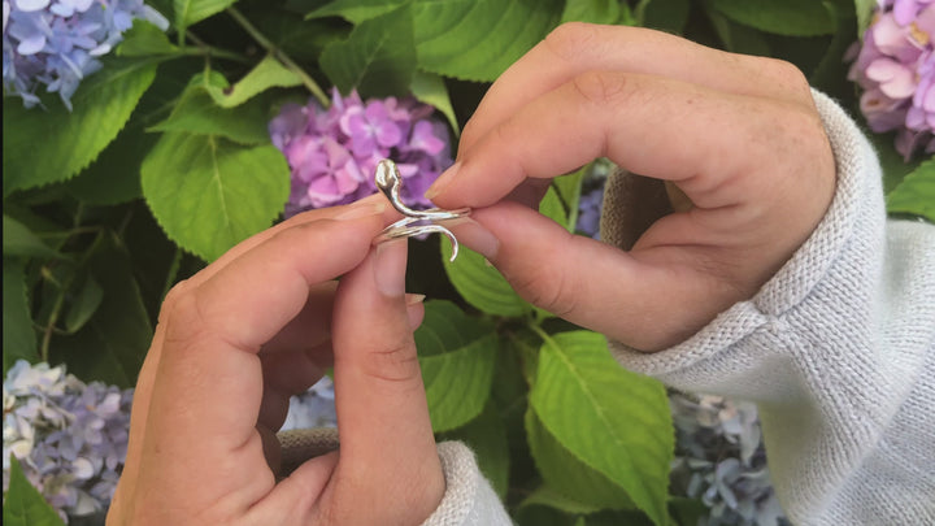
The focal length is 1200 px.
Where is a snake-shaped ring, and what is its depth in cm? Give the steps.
Pixel: (412, 216)
Edges: (374, 177), (457, 251)
Size in pixels = sqrt((457 - 374)**2 + (251 - 177)**2) = 111 px
Real size ~ 2.3 cm
Distance = focal length * real size / size in pixels = 1200 * 2.3 / 111 = 24.9 cm
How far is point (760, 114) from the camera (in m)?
0.247
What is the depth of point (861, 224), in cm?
25.9
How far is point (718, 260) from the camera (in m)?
0.270
